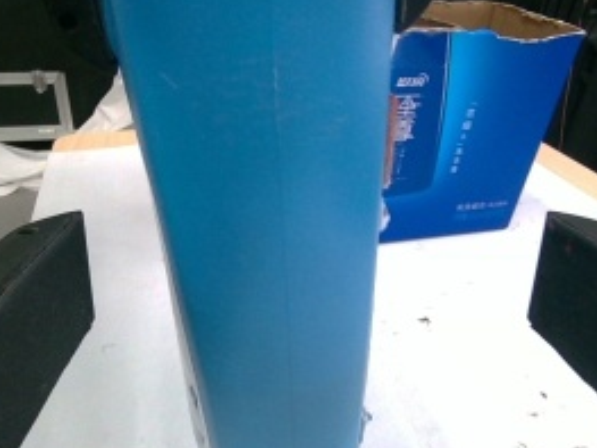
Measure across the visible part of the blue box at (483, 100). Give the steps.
Actual size ≈ 18.7 cm
Edges: (476, 229), (490, 3)
Apparent size = √((490 - 476)² + (229 - 3)²) = 226 px
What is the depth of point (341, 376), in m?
0.090
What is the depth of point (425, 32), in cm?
30.0
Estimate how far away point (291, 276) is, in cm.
7.7
